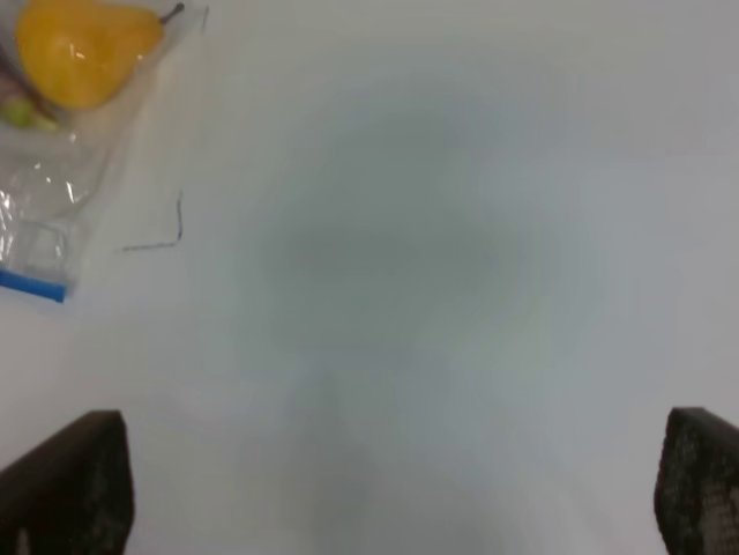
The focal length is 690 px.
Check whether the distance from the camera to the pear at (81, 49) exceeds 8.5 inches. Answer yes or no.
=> yes
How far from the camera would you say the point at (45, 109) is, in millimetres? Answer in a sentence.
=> The z-distance from the camera to the point at (45, 109) is 482 millimetres.
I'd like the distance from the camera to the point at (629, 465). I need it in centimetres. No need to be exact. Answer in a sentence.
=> The depth of the point at (629, 465) is 34 centimetres.
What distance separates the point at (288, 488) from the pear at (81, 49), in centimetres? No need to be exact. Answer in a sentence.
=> In the real scene, the point at (288, 488) and the pear at (81, 49) are separated by 30 centimetres, point to point.
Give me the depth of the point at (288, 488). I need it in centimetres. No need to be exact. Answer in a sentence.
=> The point at (288, 488) lies at roughly 35 centimetres from the camera.
